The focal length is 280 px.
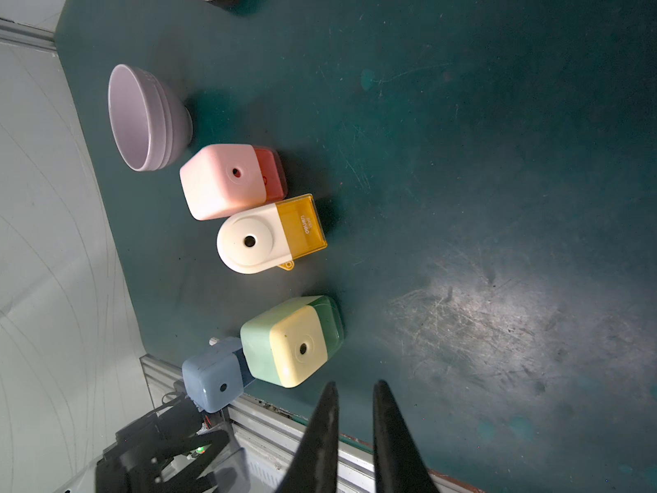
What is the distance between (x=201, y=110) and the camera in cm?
38.0

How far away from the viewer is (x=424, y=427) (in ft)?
0.831

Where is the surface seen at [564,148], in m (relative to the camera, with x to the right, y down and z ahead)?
(0.141, -0.054, 0.154)

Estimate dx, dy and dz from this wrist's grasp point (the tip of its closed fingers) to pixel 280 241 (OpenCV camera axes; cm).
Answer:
(-4.6, -5.3, 13.5)

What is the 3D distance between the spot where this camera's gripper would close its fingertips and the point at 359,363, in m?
0.205

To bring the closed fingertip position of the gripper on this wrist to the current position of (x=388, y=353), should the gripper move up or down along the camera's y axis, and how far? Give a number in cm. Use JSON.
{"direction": "down", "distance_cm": 4.7}

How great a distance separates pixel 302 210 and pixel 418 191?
0.324ft

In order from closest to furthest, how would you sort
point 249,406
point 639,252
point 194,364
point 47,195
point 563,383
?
point 639,252 → point 563,383 → point 194,364 → point 249,406 → point 47,195

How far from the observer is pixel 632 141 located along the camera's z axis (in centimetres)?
13.6

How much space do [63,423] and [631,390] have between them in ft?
3.216

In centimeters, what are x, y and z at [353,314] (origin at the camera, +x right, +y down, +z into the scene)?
(2.7, 6.4, 28.1)

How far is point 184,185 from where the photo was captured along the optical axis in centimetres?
27.6

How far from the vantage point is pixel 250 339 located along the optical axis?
260mm

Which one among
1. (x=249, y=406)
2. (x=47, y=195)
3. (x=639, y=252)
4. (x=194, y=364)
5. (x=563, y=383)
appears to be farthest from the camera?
(x=47, y=195)

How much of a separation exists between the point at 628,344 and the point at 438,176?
0.493ft

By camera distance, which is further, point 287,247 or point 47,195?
point 47,195

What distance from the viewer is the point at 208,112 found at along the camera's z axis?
1.212ft

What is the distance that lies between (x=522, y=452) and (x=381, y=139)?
254mm

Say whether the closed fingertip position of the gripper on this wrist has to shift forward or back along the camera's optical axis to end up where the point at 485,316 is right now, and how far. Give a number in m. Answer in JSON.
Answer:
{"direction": "forward", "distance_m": 0.106}

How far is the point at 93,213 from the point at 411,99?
823mm

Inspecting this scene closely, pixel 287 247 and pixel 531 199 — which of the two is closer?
pixel 531 199

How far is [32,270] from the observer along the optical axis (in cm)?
65.2

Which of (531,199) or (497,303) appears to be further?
(497,303)

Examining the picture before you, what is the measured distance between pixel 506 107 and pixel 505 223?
0.231ft

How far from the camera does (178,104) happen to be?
0.360 meters

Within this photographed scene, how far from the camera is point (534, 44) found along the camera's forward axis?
154mm

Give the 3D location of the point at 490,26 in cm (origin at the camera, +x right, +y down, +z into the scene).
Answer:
(10.3, -13.0, 16.6)
